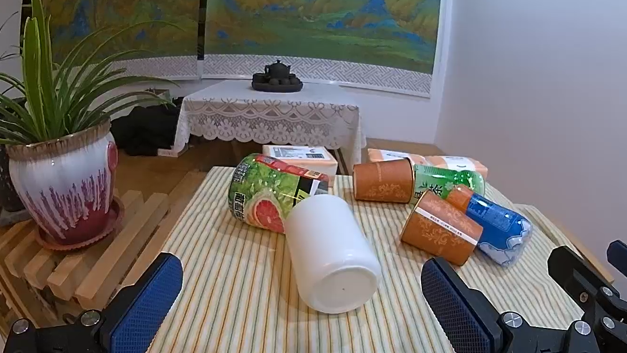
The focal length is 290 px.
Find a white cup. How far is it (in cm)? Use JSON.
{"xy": [336, 266], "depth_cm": 20.9}
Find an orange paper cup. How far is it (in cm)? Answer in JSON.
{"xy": [436, 228], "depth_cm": 29.5}
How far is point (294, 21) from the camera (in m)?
1.599
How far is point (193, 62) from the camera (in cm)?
166.5
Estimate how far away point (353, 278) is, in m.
0.215
